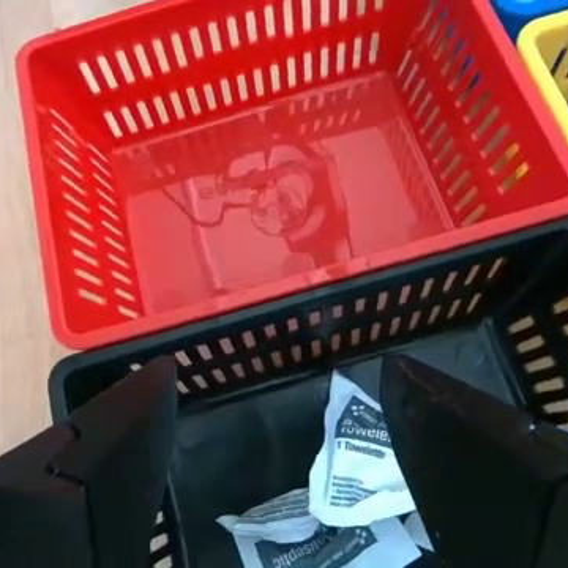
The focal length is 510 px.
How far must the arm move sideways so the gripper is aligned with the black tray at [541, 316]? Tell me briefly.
For the black tray at [541, 316]: 86mm to the right.

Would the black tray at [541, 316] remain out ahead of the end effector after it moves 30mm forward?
yes

